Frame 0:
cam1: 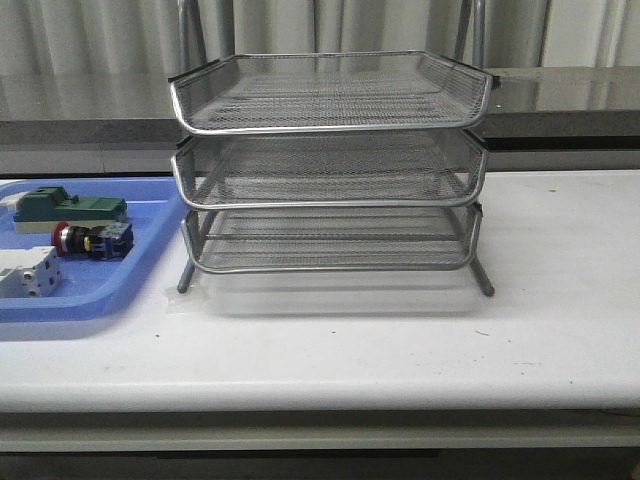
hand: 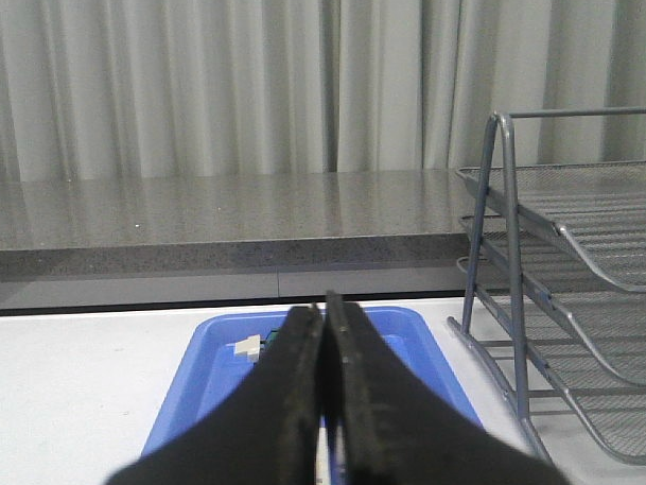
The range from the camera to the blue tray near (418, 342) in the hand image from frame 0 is 22.6 inches.
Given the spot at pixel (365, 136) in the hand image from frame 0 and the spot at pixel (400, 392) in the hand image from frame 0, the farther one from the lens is the spot at pixel (365, 136) in the hand image from frame 0.
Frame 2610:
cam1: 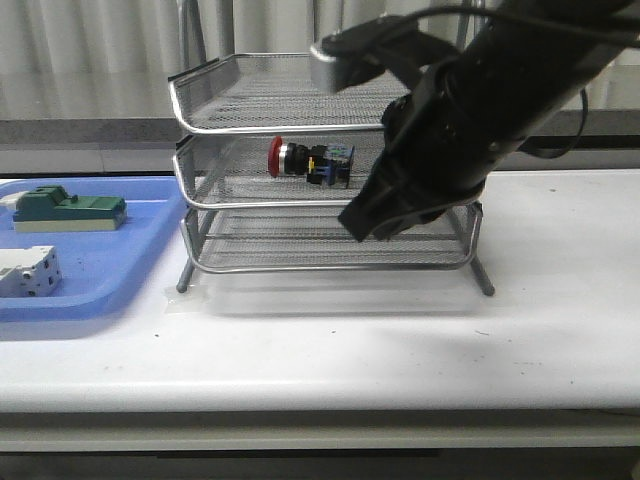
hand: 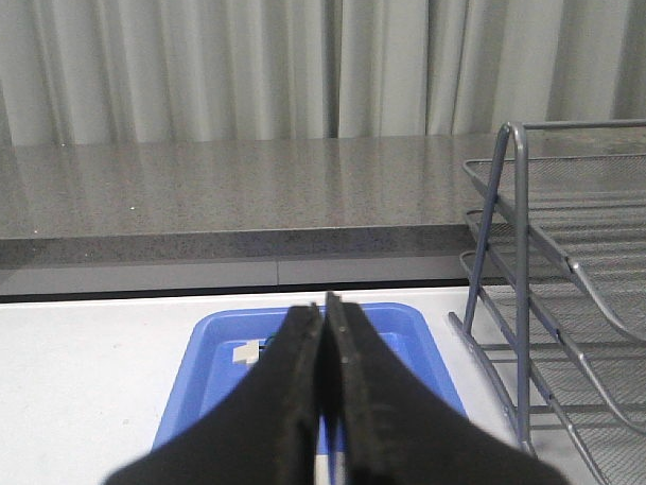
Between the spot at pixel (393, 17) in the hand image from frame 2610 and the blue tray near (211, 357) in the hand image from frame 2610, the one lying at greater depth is the spot at pixel (393, 17) in the hand image from frame 2610.
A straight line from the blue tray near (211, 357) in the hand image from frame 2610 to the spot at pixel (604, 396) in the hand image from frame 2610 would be 15.5 inches long.
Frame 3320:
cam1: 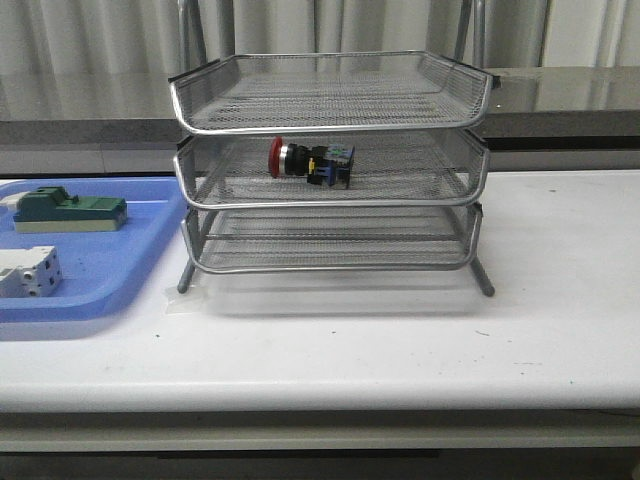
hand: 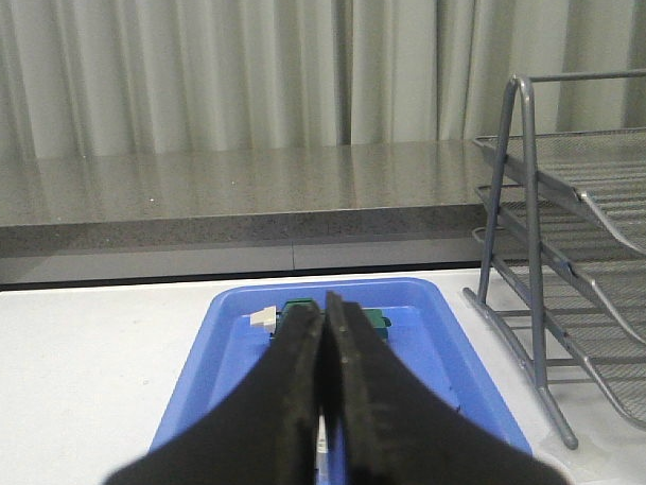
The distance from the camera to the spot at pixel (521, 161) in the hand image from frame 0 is 50.6 inches.
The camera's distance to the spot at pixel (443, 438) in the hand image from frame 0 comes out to 2.6 inches.
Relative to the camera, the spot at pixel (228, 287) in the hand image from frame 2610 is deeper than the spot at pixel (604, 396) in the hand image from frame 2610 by 16.0 inches.
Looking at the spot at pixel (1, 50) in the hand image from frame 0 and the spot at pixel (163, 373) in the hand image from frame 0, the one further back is the spot at pixel (1, 50) in the hand image from frame 0.
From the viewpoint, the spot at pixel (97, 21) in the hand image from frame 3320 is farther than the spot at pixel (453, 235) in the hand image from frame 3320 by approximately 17.4 inches.
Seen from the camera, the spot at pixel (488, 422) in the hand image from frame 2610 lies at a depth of 19.5 inches.
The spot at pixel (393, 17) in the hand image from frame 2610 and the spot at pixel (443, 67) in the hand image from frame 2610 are 6.3 inches apart.
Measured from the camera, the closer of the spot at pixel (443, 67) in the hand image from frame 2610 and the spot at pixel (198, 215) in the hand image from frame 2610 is the spot at pixel (198, 215) in the hand image from frame 2610.
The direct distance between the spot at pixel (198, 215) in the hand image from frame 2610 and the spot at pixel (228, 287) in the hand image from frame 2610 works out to 4.5 inches.
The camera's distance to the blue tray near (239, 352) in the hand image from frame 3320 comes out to 21.7 inches.
